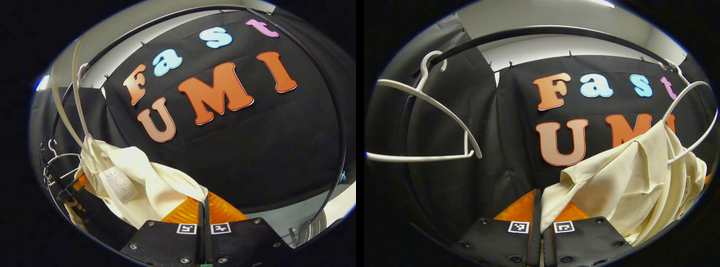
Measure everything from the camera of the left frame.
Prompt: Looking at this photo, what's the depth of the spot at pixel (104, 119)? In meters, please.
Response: around 1.001m

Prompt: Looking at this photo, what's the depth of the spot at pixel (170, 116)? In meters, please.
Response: around 0.790m

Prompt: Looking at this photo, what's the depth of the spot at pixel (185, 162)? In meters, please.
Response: around 0.876m

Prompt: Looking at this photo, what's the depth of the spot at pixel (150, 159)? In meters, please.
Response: around 0.994m

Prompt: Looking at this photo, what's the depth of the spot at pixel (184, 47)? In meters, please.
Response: around 0.642m

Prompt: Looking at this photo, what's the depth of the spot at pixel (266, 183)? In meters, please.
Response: around 0.637m

